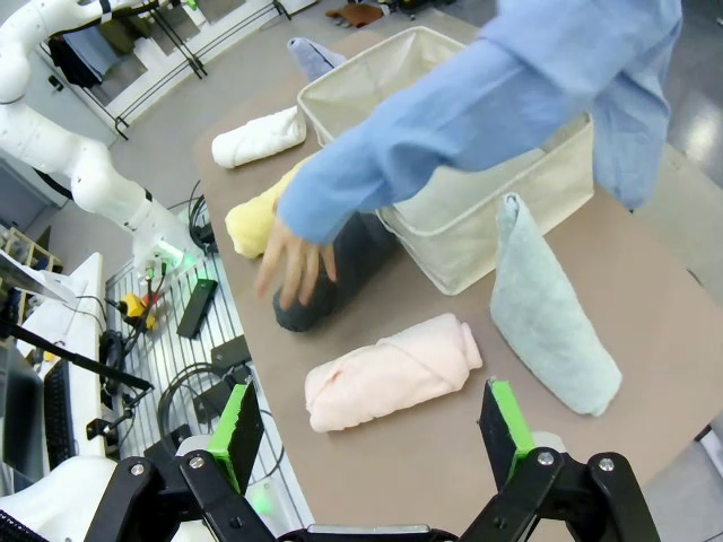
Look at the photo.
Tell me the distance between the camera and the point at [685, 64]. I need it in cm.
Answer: I'd say 157.9 centimeters.
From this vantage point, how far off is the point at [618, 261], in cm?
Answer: I'd say 47.6 centimeters.
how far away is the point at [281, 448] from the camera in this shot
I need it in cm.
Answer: It's 69.4 centimeters away.
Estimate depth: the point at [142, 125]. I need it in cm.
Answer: Approximately 364.1 centimeters.
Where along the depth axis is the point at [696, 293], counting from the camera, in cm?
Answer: Approximately 41.0 centimeters.
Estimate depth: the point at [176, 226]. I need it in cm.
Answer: Somewhere near 100.4 centimeters.
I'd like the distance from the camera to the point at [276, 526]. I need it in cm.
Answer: The point at [276, 526] sits about 61.1 centimeters away.
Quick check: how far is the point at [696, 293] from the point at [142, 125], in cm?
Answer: My estimate is 452.9 centimeters.
